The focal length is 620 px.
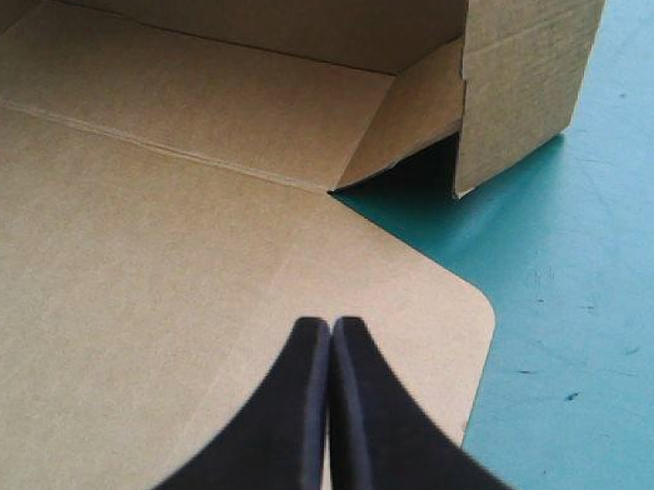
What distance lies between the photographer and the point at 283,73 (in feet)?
1.227

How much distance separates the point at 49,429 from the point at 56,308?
58mm

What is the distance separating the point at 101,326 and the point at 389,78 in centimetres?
20.9

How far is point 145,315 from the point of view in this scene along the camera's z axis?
0.937 feet

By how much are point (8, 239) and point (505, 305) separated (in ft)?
0.810

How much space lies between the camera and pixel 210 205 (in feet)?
1.047

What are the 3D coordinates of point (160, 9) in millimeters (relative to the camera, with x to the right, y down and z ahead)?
(-108, -153, 393)

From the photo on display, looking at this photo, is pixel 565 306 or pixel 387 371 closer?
pixel 387 371

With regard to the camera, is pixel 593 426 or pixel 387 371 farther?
pixel 593 426

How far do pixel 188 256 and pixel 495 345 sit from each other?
14.8 centimetres

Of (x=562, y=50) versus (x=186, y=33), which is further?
(x=186, y=33)

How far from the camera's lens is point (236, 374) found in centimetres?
26.6

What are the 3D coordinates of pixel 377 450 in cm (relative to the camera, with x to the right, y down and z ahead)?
(0.6, 2.5, 7.7)

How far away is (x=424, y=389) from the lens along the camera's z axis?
254mm

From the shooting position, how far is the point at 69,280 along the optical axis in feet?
0.986

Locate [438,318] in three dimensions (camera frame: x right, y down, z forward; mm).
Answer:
(48, 31, 271)

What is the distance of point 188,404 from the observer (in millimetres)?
260

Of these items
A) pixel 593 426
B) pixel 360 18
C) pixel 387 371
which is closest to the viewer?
pixel 387 371

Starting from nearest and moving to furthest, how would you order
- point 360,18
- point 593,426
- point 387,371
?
point 387,371 → point 593,426 → point 360,18

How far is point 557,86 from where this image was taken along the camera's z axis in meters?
0.289

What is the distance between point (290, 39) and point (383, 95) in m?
0.069

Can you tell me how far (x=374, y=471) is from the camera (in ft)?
0.237

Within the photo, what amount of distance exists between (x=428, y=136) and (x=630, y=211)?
0.346ft
